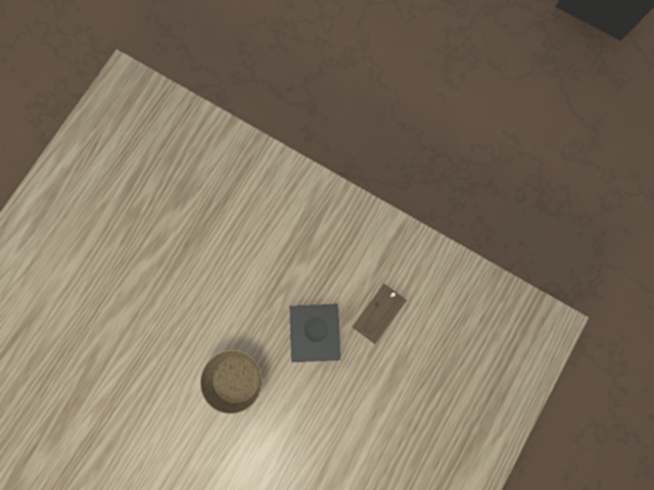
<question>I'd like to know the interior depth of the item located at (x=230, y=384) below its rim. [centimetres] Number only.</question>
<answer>5.8</answer>
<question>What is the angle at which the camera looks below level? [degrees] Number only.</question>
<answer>80</answer>
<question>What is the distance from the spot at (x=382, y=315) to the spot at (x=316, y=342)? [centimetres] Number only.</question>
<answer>14.5</answer>
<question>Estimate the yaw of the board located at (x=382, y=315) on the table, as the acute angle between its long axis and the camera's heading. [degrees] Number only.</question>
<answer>35</answer>
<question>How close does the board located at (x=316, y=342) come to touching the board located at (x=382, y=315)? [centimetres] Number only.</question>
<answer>2.5</answer>
